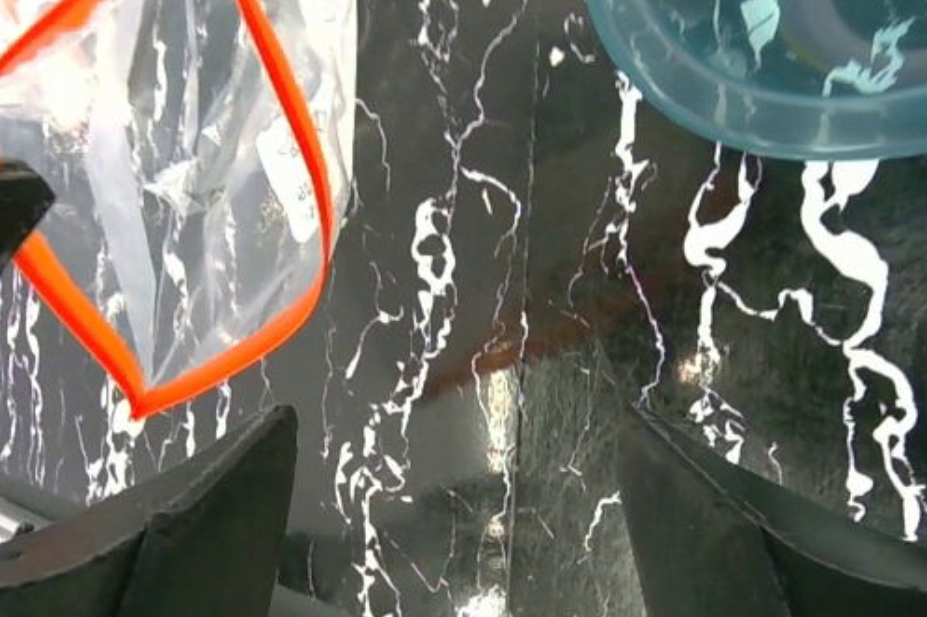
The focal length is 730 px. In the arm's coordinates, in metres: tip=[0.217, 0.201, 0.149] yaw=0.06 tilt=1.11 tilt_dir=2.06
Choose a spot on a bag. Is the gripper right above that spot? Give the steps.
Bag: at (176, 79)
Spot straight below the gripper: (709, 408)
Gap right in the picture ≈ -0.337 m
Gap up in the picture ≈ 0.211 m
Picture right, in the arm's axes = (cos(yaw), sin(yaw)) = (cos(0.06), sin(0.06)) = (0.998, 0.060)
Picture up, in the arm's axes = (-sin(yaw), cos(yaw)) = (-0.060, 0.998)
Move = gap right · picture right + gap up · picture up = -0.337 · (0.998, 0.060) + 0.211 · (-0.060, 0.998) = (-0.349, 0.190) m
Target = tip + move = (0.217, 0.201) + (-0.349, 0.190) = (-0.132, 0.391) m
Length of the move = √((-0.349)² + 0.190²) = 0.397 m
Lined up (within 0.02 m)? 0.397 ≥ 0.02, so no
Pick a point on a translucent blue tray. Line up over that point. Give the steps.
Translucent blue tray: at (804, 15)
Spot straight below the gripper: (709, 408)
Gap right in the picture ≈ 0.039 m
Gap up in the picture ≈ 0.129 m
Picture right, in the arm's axes = (cos(yaw), sin(yaw)) = (cos(0.06), sin(0.06)) = (0.998, 0.060)
Picture up, in the arm's axes = (-sin(yaw), cos(yaw)) = (-0.060, 0.998)
Move = gap right · picture right + gap up · picture up = 0.039 · (0.998, 0.060) + 0.129 · (-0.060, 0.998) = (0.031, 0.131) m
Target = tip + move = (0.217, 0.201) + (0.031, 0.131) = (0.248, 0.332) m
Length of the move = √(0.031² + 0.131²) = 0.135 m
Lined up already (within 0.02 m)? 0.135 ≥ 0.02, so no
